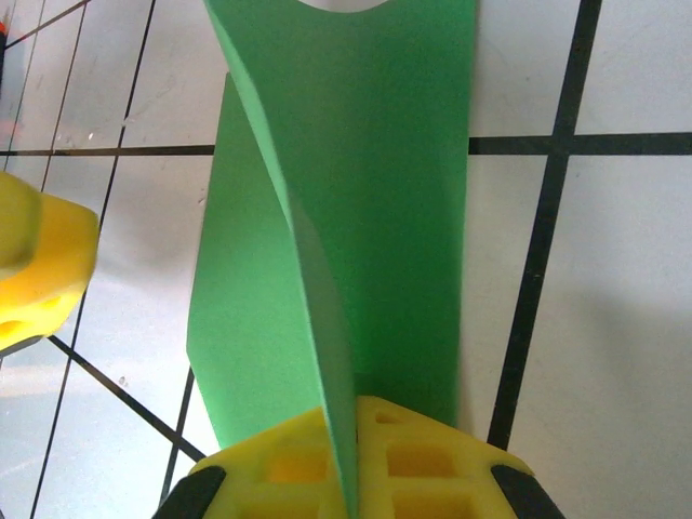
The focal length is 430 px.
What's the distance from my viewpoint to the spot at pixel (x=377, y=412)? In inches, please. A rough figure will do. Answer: About 3 in
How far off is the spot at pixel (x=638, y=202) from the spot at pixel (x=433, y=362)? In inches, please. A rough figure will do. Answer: About 2 in
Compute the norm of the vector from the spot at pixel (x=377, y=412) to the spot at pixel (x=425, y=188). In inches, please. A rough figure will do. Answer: About 2 in
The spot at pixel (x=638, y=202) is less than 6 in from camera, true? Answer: Yes
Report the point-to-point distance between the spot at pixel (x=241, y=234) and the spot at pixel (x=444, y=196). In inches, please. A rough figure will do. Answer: About 3 in
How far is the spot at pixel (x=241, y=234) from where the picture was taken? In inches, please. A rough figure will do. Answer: About 5 in
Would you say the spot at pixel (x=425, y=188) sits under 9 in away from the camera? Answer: Yes
